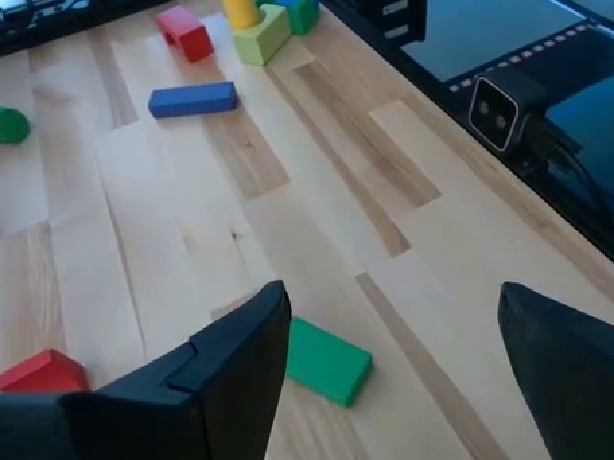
The estimated depth of point (8, 361) from the camera is 28.6 cm.
Of point (306, 170) and point (562, 147), nearest the camera position is point (562, 147).
The green block @ (322, 362) lies at roughly 23.3 cm from the camera.
